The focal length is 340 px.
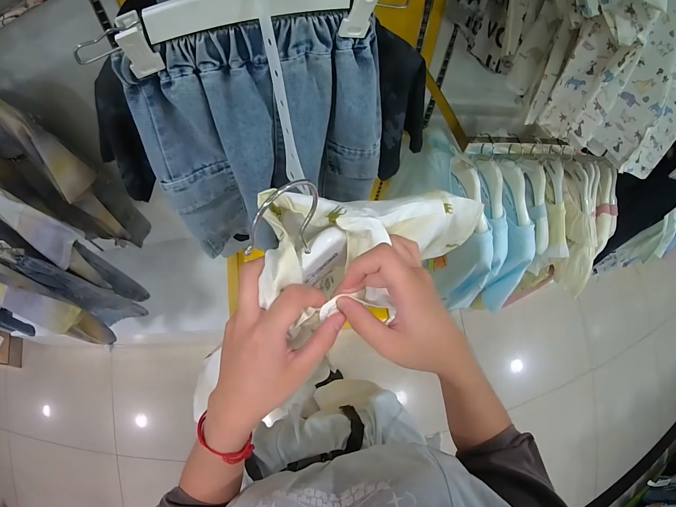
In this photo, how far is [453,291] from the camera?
756 millimetres

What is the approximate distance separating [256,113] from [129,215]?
657mm

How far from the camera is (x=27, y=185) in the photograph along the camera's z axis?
1.659 ft

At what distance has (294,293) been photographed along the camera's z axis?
0.752 ft

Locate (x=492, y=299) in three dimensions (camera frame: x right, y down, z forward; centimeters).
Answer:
(38.7, 11.1, 76.2)

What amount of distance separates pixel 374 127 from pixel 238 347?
0.868 ft

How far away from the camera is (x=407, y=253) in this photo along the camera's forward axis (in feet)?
0.875

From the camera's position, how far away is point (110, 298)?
1.958 feet

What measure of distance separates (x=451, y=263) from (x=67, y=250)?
0.773 m

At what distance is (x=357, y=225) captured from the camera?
24.6 cm

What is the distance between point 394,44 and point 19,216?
55.5 centimetres

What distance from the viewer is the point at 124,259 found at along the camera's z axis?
1.033 metres

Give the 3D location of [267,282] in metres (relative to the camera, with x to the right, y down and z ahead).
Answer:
(-0.048, 0.020, 0.227)

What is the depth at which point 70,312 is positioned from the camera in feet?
1.299

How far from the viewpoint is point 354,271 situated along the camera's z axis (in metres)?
0.232

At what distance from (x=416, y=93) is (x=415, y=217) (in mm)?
165

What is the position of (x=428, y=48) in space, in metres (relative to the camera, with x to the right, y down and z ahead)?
(0.202, -0.409, 0.573)
